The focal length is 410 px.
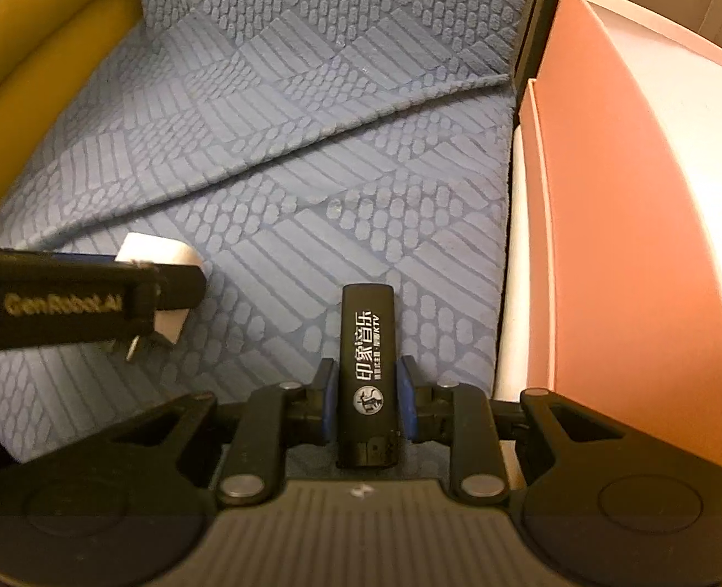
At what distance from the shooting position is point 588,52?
165 mm

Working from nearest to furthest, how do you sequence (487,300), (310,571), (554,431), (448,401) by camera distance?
(310,571)
(554,431)
(448,401)
(487,300)

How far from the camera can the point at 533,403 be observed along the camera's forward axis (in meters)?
0.09

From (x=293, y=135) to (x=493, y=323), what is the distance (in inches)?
7.60

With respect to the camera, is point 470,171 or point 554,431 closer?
point 554,431

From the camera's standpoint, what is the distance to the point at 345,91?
0.32 meters

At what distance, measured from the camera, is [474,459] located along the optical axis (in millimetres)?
67

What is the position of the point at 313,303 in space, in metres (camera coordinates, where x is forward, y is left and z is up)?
(0.215, 0.025, -0.005)

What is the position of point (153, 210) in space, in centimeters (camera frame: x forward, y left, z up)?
(24.3, 13.7, 5.4)

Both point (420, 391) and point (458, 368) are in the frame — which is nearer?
point (420, 391)

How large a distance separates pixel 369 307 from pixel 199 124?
0.777 ft

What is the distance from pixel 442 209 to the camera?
0.25 metres

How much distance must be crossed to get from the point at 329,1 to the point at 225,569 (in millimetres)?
366

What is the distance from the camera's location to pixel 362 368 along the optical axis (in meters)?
0.15

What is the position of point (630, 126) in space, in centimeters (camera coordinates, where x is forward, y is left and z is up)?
(12.4, -10.4, 6.4)

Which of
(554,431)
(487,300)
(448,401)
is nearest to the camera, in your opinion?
(554,431)

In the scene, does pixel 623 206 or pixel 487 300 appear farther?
pixel 487 300

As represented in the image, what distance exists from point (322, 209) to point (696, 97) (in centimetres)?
29.9

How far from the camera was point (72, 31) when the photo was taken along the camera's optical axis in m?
0.24

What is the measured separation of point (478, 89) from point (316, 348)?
25.8cm

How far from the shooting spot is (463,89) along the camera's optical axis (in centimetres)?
30.4

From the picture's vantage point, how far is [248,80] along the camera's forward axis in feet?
1.06

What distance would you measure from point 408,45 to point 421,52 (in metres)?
0.01
